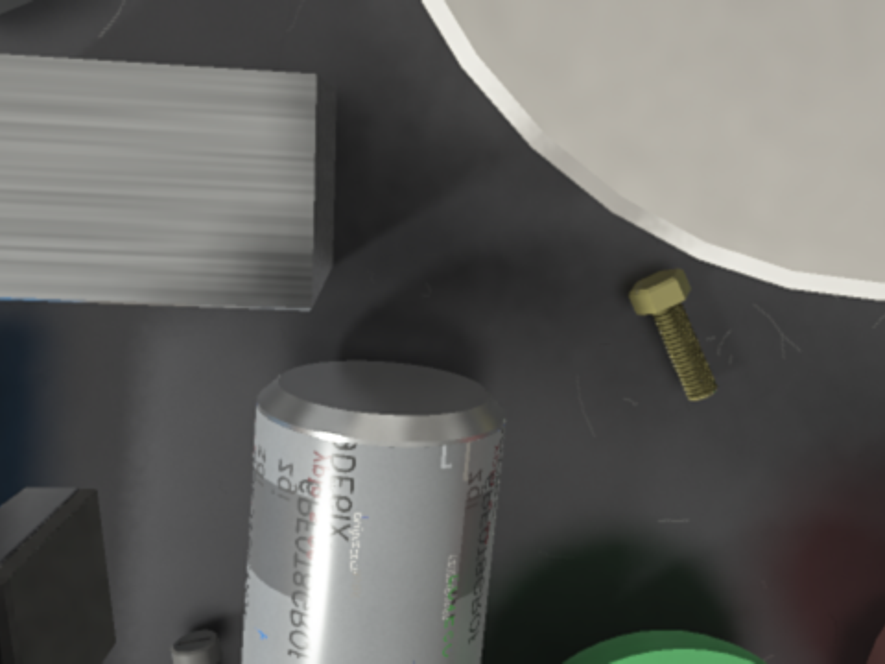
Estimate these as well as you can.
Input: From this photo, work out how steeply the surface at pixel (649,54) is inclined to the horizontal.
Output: 37°
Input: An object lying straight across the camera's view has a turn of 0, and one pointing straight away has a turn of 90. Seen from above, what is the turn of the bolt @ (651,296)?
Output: 64°
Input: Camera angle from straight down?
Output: 12°
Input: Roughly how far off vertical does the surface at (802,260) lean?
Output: 13°
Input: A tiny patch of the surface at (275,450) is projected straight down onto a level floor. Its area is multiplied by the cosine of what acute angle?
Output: 51°
